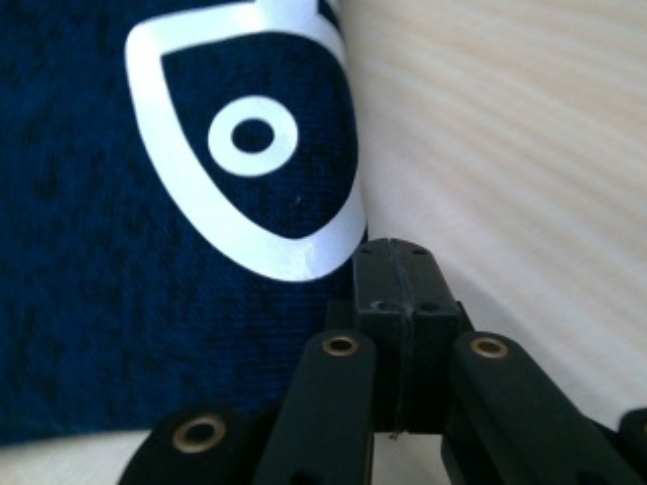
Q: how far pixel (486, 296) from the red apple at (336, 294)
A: No red apple in this image
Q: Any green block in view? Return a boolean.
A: False
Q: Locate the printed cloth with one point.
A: (69, 251)
